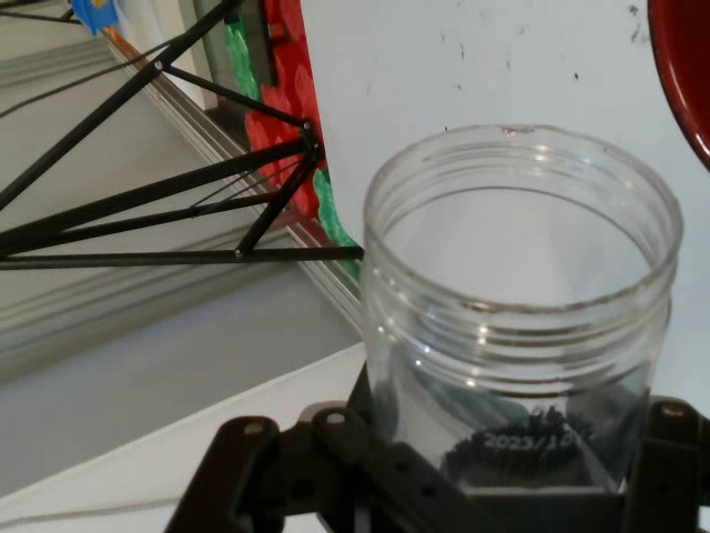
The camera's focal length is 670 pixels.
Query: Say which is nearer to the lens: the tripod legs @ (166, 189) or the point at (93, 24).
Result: the tripod legs @ (166, 189)
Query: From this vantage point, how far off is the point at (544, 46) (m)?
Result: 0.375 metres
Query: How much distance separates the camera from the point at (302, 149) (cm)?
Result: 87.4 centimetres
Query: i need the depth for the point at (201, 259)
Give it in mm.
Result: 754 millimetres
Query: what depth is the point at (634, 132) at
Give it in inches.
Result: 13.3 inches
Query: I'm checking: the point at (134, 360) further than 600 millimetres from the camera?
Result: yes
